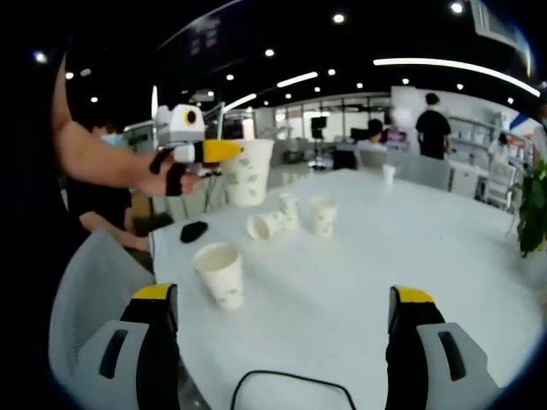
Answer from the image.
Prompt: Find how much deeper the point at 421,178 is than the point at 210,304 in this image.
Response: I'd say 0.517 m.

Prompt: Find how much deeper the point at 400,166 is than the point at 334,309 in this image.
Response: I'd say 0.642 m.

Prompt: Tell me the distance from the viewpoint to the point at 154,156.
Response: Approximately 0.226 m.

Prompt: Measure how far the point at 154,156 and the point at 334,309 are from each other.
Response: It comes to 0.360 m.

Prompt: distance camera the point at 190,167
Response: 0.276 m or so.

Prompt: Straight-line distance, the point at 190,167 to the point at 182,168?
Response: Estimated: 0.016 m.

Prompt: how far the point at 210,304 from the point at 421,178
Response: Roughly 1.123 m.

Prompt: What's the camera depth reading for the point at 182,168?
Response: Roughly 0.264 m.

